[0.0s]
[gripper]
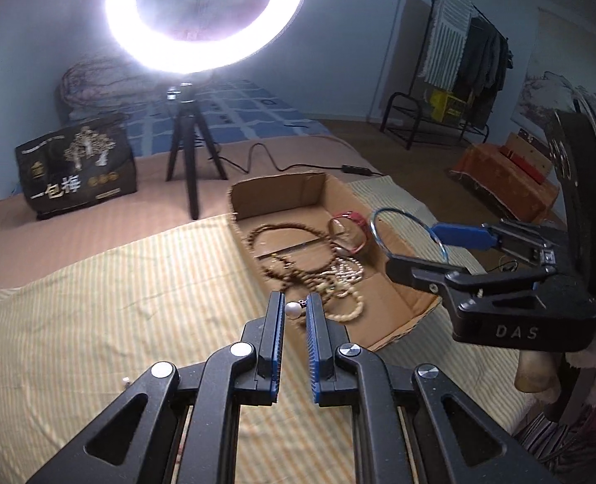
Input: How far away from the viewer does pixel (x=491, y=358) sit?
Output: 0.255 meters
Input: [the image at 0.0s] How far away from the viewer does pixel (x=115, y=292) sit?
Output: 0.246 meters
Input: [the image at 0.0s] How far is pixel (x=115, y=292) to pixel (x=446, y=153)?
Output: 2.345 meters
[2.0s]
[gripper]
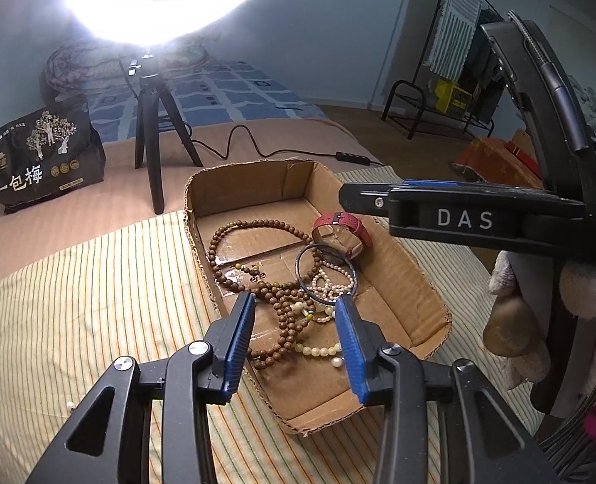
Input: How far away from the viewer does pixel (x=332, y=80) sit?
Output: 1.599 meters
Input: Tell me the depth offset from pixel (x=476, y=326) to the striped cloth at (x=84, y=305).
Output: -0.069 meters
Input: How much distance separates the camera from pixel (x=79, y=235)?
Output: 0.238 meters
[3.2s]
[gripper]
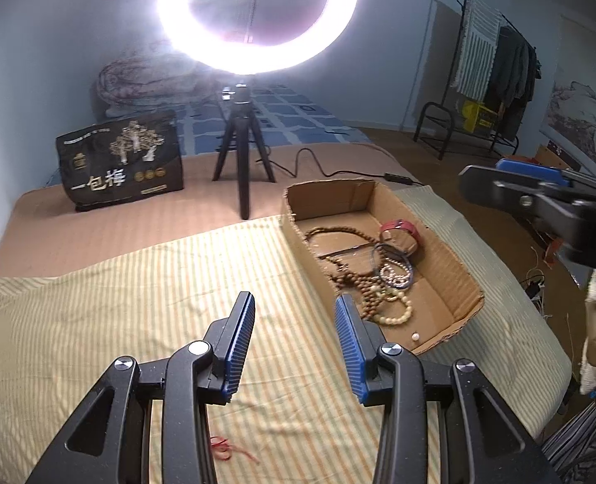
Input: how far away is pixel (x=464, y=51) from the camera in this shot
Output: 1.136 meters
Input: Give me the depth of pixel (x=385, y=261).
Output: 0.338 meters
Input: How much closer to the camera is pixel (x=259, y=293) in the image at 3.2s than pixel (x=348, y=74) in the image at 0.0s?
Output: 1.344 meters
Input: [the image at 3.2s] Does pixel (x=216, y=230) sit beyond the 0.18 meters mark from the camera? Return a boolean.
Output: true
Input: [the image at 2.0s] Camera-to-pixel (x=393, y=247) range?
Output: 0.245 meters
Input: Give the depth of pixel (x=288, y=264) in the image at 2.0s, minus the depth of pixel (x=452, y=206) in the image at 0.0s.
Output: -0.929 meters
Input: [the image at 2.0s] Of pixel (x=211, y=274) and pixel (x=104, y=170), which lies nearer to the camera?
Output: pixel (x=211, y=274)
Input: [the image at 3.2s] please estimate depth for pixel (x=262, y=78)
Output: 1.363 meters
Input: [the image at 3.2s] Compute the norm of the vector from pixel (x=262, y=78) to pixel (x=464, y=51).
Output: 1.473 meters
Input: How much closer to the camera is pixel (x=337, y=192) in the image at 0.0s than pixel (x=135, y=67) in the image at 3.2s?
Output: 0.295 meters
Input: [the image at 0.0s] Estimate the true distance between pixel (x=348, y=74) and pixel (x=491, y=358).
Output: 2.001 meters
